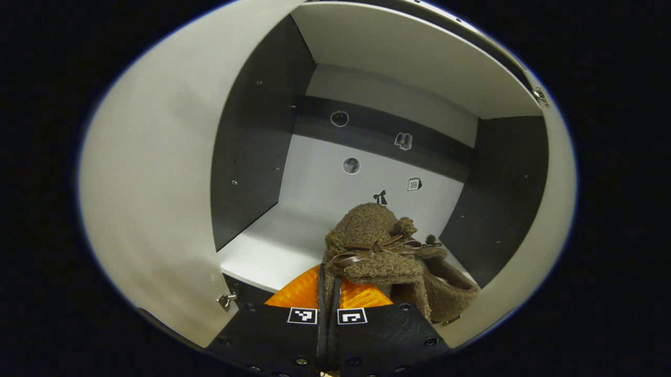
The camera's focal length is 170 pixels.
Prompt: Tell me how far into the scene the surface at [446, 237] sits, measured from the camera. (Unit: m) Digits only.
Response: 0.379

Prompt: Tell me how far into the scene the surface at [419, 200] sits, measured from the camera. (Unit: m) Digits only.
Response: 0.412

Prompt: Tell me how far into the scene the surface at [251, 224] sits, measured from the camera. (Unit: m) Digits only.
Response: 0.295

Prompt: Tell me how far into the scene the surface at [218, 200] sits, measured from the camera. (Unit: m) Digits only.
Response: 0.173

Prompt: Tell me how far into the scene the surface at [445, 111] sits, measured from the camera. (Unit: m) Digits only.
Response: 0.310

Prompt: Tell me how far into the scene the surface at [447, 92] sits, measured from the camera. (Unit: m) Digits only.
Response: 0.262

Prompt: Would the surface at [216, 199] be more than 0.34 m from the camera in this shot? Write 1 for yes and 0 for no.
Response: 0

